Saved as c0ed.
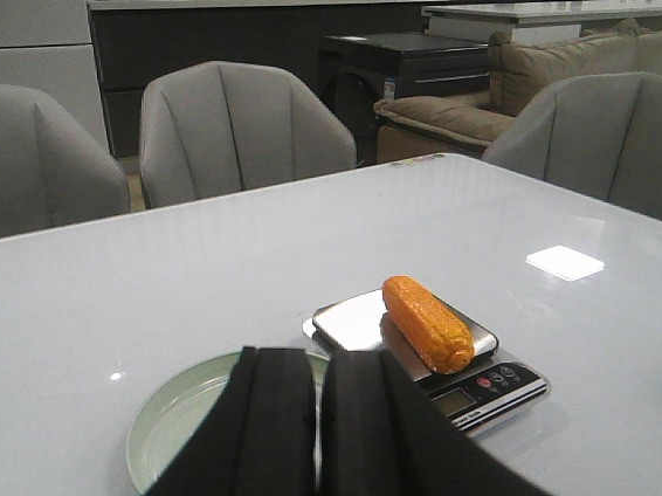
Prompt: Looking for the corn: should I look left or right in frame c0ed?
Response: Right

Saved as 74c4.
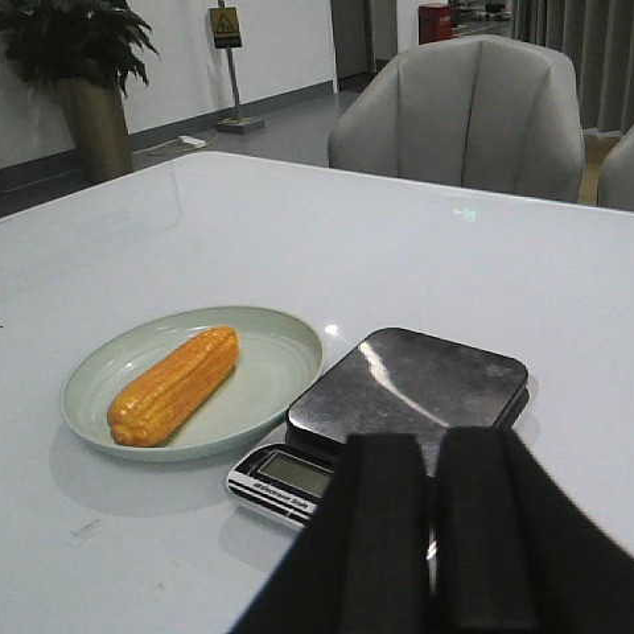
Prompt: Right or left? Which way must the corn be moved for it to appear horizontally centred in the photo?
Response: Right

